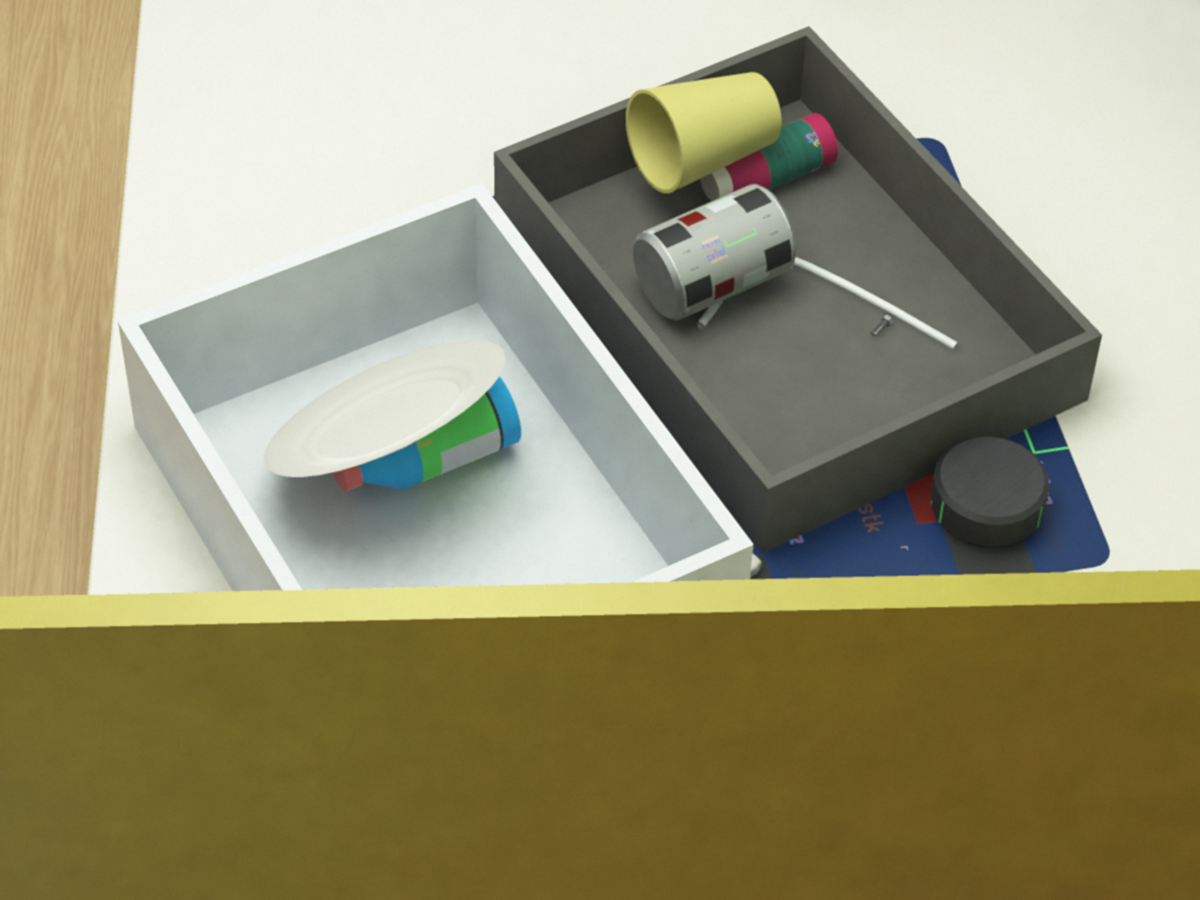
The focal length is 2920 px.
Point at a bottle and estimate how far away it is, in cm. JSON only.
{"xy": [778, 159], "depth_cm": 236.4}
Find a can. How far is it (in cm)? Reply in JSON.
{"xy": [989, 491], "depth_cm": 215.0}
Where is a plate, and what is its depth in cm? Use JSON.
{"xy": [384, 408], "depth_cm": 215.2}
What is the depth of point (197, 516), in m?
2.14
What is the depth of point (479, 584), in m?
2.13
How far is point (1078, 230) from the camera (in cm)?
237.5
